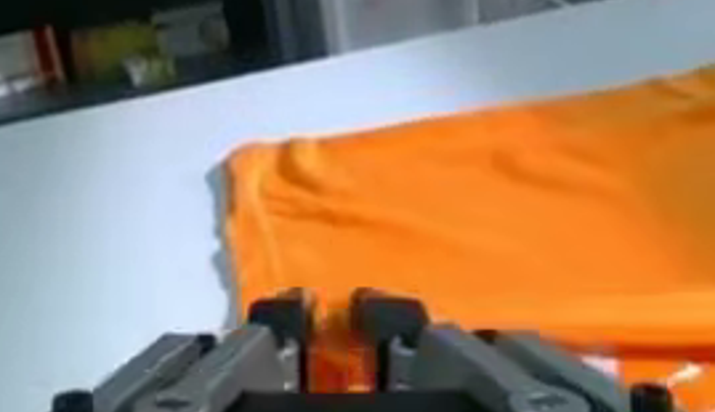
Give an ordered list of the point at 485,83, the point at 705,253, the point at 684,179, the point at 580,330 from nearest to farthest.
the point at 580,330 < the point at 705,253 < the point at 684,179 < the point at 485,83

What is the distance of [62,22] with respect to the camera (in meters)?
1.73

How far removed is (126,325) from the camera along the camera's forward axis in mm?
357

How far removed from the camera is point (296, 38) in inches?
65.77

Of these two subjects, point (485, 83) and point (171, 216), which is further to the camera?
point (485, 83)

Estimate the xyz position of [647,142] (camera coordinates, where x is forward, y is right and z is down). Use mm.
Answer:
(433, 139, -32)

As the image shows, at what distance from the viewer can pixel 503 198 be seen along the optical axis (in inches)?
15.94

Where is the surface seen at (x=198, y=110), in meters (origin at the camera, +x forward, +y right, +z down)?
(0.551, -0.103, -0.062)

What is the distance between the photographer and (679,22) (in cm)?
57.4

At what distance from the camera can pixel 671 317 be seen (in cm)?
30.4

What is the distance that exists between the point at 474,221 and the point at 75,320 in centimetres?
17.5

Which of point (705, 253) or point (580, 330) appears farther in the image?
point (705, 253)

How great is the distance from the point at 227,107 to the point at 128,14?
1318 mm

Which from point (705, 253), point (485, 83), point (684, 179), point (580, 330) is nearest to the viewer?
point (580, 330)

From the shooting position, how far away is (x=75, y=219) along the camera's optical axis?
443mm

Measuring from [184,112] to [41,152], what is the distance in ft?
0.30

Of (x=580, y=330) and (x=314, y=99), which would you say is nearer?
(x=580, y=330)

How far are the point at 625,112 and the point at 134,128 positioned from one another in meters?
0.29

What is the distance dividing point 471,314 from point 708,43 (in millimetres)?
303

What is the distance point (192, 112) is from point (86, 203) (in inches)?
4.67

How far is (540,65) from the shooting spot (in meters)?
0.54

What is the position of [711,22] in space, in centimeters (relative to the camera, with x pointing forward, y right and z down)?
(56.6, 22.5, -11.8)

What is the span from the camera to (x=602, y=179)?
40.7 cm
